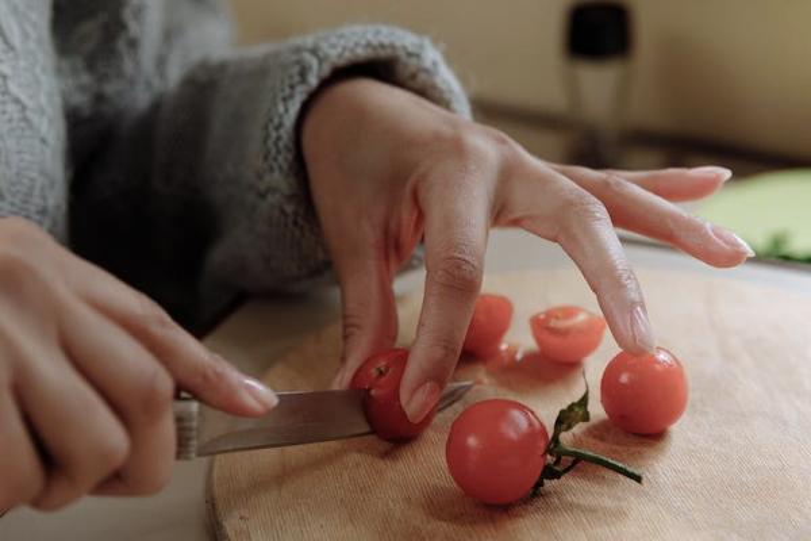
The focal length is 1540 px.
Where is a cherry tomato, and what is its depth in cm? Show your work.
Pixel: (496, 451)
Opposite edges: (484, 502), (510, 401)
Span in the image = sqrt((510 - 484)^2 + (502 - 401)^2) = 104 px
Real span: about 3.0 cm
Distance from the camera = focal length * real span / span in the image = 1540 * 3.0 / 104 = 44.4 cm
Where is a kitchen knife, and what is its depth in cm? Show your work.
Pixel: (283, 422)
Opposite edges: (177, 436), (472, 384)
Span in the image = sqrt((472 - 177)^2 + (436 - 384)^2) = 300 px
Real span: about 8.8 cm
Distance from the camera = focal length * real span / span in the image = 1540 * 8.8 / 300 = 45.2 cm
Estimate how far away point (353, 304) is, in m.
0.512
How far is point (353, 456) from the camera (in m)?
0.472
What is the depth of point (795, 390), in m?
0.503
